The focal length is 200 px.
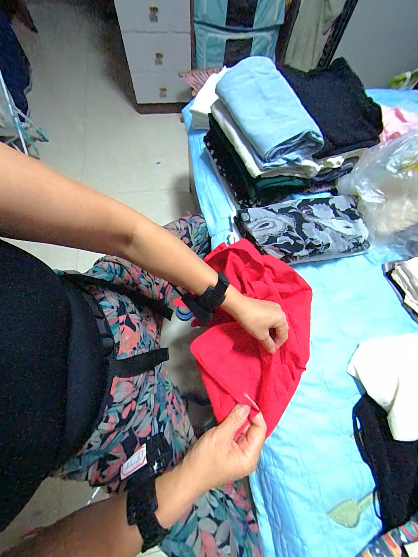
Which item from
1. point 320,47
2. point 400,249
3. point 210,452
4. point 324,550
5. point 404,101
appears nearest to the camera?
point 210,452

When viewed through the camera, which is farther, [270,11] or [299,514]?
[270,11]

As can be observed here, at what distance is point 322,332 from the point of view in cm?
47.1

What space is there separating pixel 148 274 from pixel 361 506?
0.61 metres

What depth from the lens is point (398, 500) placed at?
352 mm

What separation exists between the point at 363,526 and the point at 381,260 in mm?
558

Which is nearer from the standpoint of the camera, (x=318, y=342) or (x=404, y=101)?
(x=318, y=342)

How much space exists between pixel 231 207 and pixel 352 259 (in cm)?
36.8

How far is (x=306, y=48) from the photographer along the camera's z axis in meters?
1.54

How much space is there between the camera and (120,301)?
0.38m

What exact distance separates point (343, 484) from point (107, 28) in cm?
223.9

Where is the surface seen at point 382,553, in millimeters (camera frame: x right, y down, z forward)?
(270, 428, 314)

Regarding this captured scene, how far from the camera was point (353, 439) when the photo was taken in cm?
39.4

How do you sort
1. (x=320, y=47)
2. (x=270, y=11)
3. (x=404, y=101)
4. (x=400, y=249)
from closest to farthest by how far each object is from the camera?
(x=400, y=249)
(x=404, y=101)
(x=270, y=11)
(x=320, y=47)

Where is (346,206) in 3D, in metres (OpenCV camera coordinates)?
(0.361, -0.191, 0.531)

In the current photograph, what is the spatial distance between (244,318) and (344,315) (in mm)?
307

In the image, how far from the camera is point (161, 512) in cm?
23.5

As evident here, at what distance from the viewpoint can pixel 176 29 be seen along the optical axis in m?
1.06

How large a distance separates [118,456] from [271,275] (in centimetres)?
44.4

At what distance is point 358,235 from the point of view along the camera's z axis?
20.11 inches

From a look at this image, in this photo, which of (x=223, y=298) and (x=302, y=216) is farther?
(x=302, y=216)

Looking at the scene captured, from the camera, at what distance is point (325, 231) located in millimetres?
476

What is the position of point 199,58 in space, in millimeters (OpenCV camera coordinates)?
(-75, -1744, 1603)
